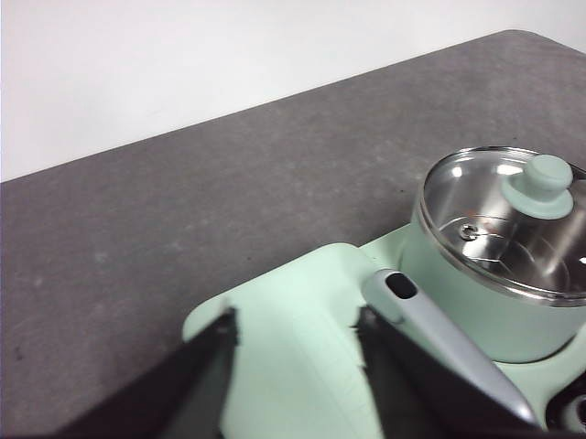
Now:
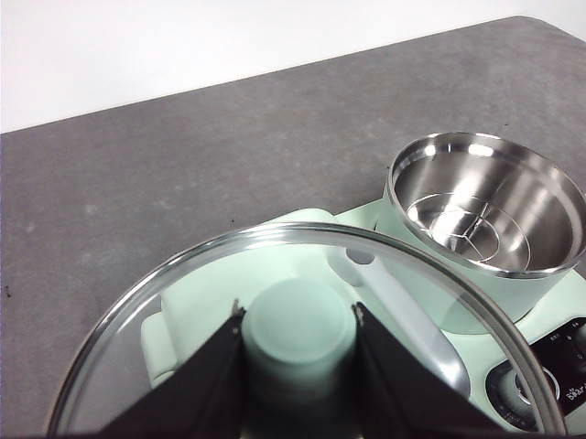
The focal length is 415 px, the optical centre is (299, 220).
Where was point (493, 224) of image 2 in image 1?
[525, 246]
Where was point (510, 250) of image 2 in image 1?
[545, 273]
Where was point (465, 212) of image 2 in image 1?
[494, 235]
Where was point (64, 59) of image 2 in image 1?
[63, 103]
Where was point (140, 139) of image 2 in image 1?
[146, 179]
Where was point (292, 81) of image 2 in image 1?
[294, 109]
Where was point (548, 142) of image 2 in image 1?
[559, 154]
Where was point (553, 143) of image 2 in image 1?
[564, 154]
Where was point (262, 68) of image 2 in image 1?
[262, 98]
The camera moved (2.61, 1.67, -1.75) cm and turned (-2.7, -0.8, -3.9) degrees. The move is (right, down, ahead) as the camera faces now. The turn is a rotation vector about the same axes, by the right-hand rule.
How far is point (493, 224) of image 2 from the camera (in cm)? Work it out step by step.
In image 1: (525, 246)
Lens distortion: small
Corrected for the turn = (525, 246) rotated by (2.7, 0.8, 3.9) degrees = (530, 242)
Shift in x = 530 - 493 = 37 px
Pixels from centre = 530 - 299 = 231 px
Depth = (focal length * move right - pixels from centre * move ahead) / shift = (415 * 2.61 - 231 * (-1.75)) / 37 = (1083.15 - (-404.25)) / 37 = 1487.4 / 37 = 40.2 cm
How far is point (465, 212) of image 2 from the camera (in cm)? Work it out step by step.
In image 1: (494, 235)
Lens distortion: small
Corrected for the turn = (494, 235) rotated by (2.7, 0.8, 3.9) degrees = (500, 229)
Shift in x = 500 - 465 = 35 px
Pixels from centre = 500 - 299 = 201 px
Depth = (focal length * move right - pixels from centre * move ahead) / shift = (415 * 2.61 - 201 * (-1.75)) / 35 = (1083.15 - (-351.75)) / 35 = 1434.9 / 35 = 41.0 cm
